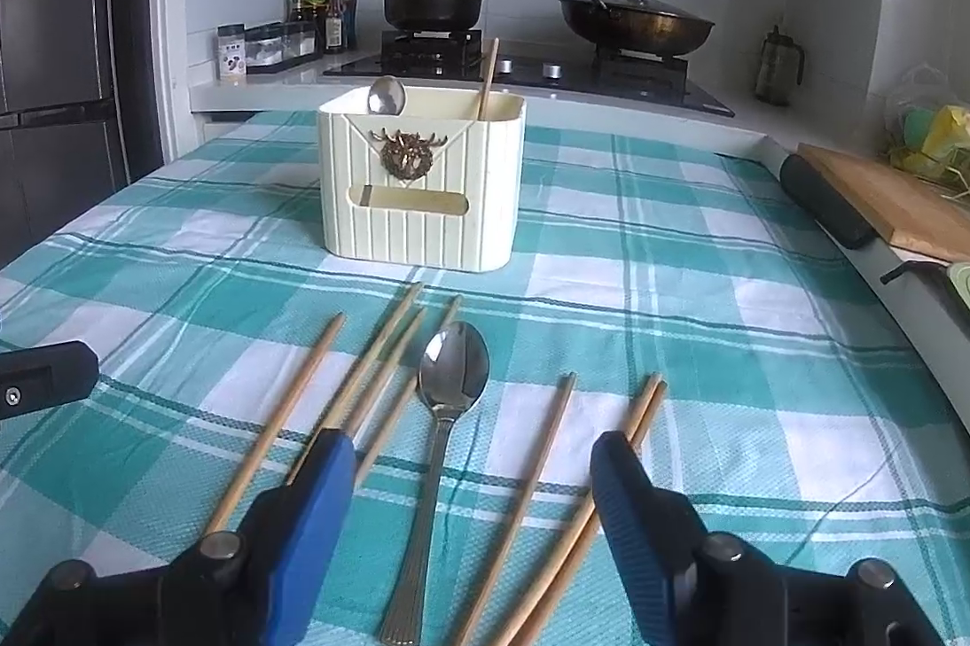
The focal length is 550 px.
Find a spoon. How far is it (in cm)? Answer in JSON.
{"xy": [457, 355], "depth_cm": 32.2}
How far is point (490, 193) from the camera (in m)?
0.41
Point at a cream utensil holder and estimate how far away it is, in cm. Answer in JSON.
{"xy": [417, 188], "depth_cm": 41.5}
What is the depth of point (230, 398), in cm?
30.3
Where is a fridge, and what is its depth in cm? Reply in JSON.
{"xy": [47, 64], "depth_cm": 85.8}
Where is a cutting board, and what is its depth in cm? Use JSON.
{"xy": [914, 220], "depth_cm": 42.5}
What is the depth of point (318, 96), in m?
0.87
